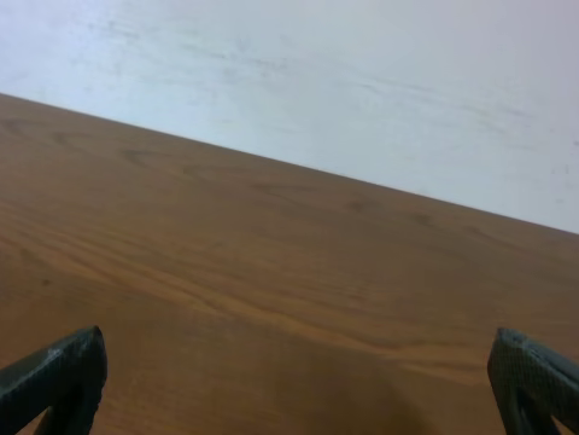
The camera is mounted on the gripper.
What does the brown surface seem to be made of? wood or wood-look material
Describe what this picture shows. A bare brown wood-grain surface with a pale, whitish surface beyond it, and two dark gripper fingers at the lower left and right corners.
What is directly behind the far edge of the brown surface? a pale, whitish surface
The pale wall located at column 396, row 85 or the surface at column 287, row 311: which one is nearer the camera? Depth-wise, of the pale wall located at column 396, row 85 and the surface at column 287, row 311, the nearer is the surface at column 287, row 311.
Tell me the distance from the viewpoint to the surface at column 378, row 127. I need it in inches. In this image, the depth of the surface at column 378, row 127 is roughly 21.9 inches.
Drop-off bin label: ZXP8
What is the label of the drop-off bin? ZXP8
